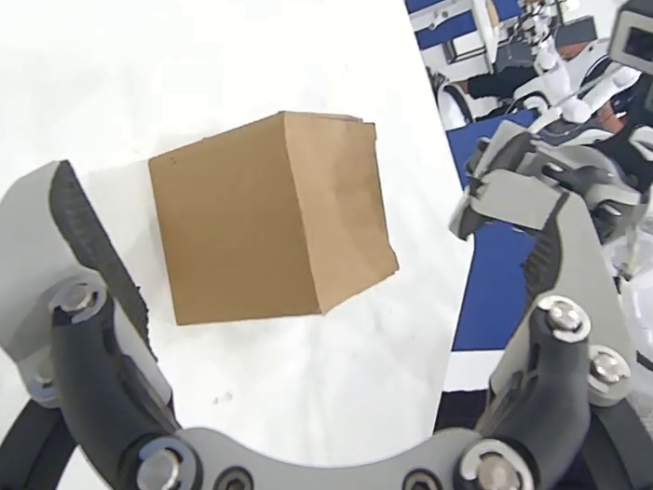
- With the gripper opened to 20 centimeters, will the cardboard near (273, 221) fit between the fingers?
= Yes
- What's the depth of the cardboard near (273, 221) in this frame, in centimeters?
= 18.2
